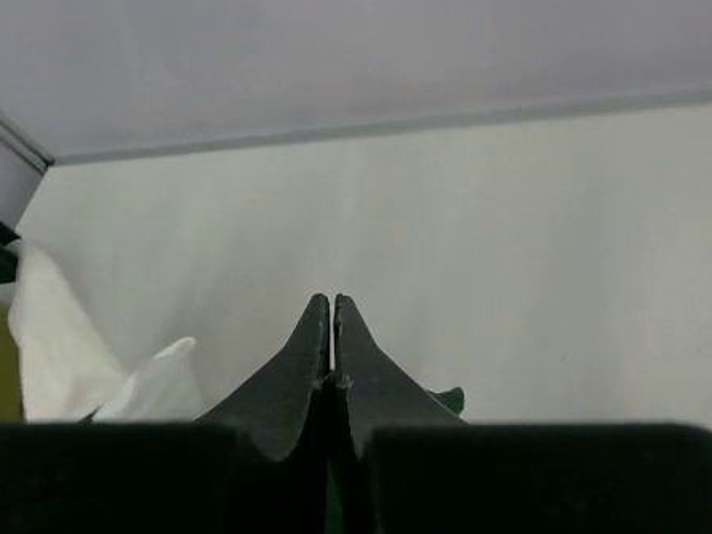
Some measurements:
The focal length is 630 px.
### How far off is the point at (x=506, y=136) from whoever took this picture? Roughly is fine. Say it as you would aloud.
Seventy centimetres

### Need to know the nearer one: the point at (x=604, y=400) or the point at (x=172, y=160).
The point at (x=604, y=400)

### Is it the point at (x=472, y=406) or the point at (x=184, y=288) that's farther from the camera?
The point at (x=184, y=288)

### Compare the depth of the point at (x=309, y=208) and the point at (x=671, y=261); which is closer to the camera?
The point at (x=671, y=261)

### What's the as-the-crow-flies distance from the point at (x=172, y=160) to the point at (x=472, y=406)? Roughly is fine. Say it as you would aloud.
Fifty-seven centimetres

